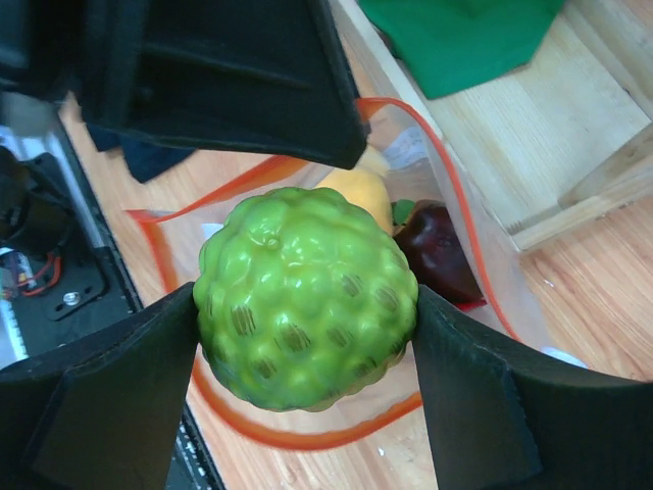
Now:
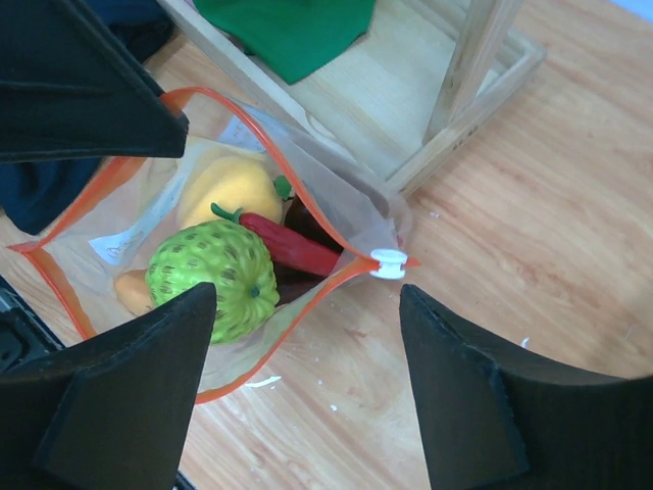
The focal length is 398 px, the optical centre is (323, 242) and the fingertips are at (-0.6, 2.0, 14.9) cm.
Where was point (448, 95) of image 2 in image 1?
[621, 163]
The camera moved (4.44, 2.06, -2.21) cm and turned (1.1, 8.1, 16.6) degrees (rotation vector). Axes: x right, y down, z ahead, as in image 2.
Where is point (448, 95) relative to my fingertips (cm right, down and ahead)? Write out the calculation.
Match in image 1: (621, 163)
Lens distortion: small
Without the rotation = (621, 163) rotated by (-1.1, -8.1, -16.6) degrees = (511, 110)
Shift in x = 511 − 448 = 63 px
Pixels from centre = 511 − 323 = 188 px
Depth = (focal length × move right − pixels from centre × move ahead) / shift = (398 × 4.44 − 188 × (-2.21)) / 63 = (1767.12 − (-415.48)) / 63 = 2182.6 / 63 = 34.6 cm
Right of the camera = (x − centre x) × depth / focal length = (448 − 323) × 34.6 / 398 = 10.9 cm
Down from the camera = (y − centre y) × depth / focal length = (95 − 242) × 34.6 / 398 = -12.8 cm
Offset = (right, down, depth) − fingertips = (10.9, -12.8, 34.6) − (-0.6, 2.0, 14.9) = (11.5, -14.8, 19.7) cm
Between the fingers? no
